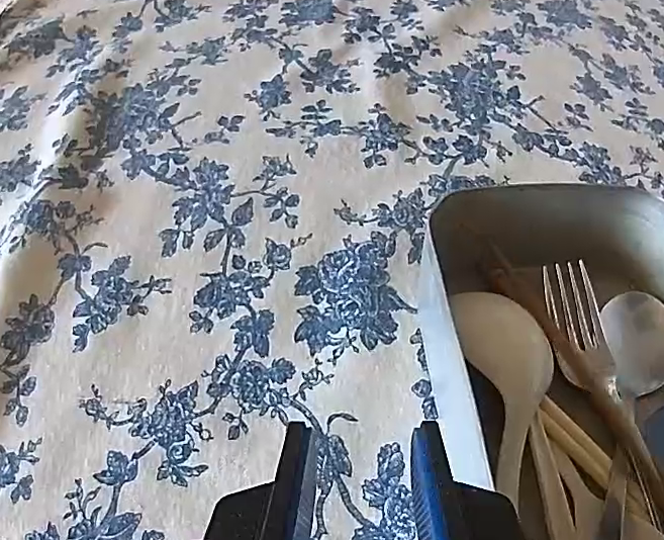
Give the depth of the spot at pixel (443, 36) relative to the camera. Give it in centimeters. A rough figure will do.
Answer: Around 46 centimeters.
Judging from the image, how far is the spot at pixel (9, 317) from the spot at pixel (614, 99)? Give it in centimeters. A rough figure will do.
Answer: Best guess: 42 centimeters.
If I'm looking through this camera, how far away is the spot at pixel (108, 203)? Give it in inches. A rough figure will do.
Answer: Close to 13 inches.
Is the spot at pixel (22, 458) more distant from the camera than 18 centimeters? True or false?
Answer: true
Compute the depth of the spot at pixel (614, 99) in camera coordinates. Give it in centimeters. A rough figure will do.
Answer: Roughly 41 centimeters from the viewpoint.
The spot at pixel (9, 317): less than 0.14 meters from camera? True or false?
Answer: false
